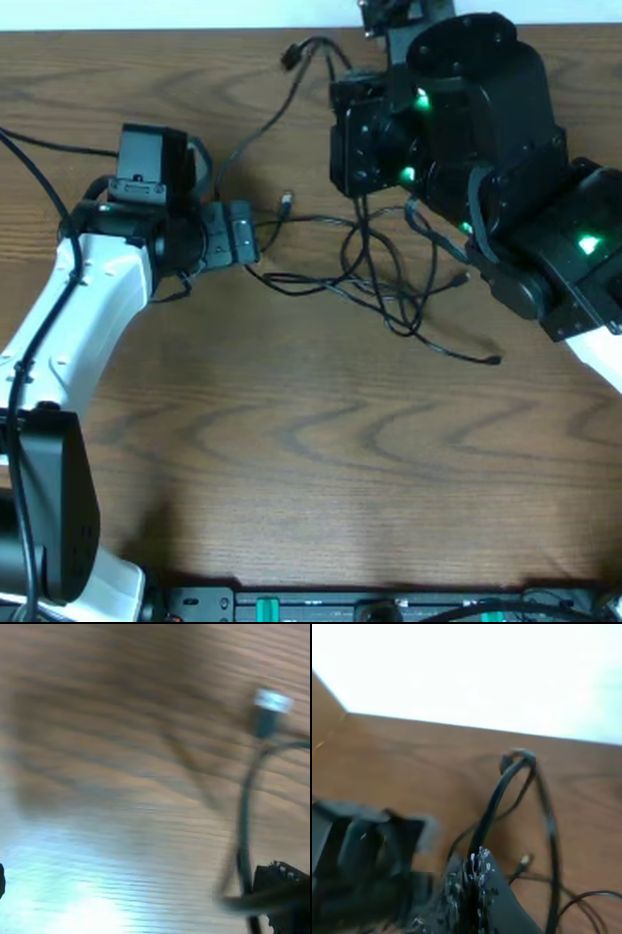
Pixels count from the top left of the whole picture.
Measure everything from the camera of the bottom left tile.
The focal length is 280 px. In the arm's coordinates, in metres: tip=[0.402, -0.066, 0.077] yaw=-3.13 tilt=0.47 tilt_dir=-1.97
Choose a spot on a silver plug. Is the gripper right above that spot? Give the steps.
Silver plug: pixel (274, 706)
Spot straight below the gripper: (103, 828)
Offset right in the picture ≈ 0.118 m
Offset up in the picture ≈ 0.084 m
Picture right, in the arm's axes = (cos(yaw), sin(yaw)) = (cos(-3.13), sin(-3.13)) = (-1.000, -0.012)
Picture up, in the arm's axes = (-sin(yaw), cos(yaw)) = (0.012, -1.000)
Move = offset right × picture right + offset up × picture up = 0.118 × (-1.000, -0.012) + 0.084 × (0.012, -1.000) = (-0.117, -0.085) m
Goal = tip + move = (0.402, -0.066) + (-0.117, -0.085) = (0.285, -0.151) m
Length of the move = √((-0.117)² + (-0.085)²) = 0.145 m
Lined up (within 0.02 m)? 0.145 ≥ 0.02, so no
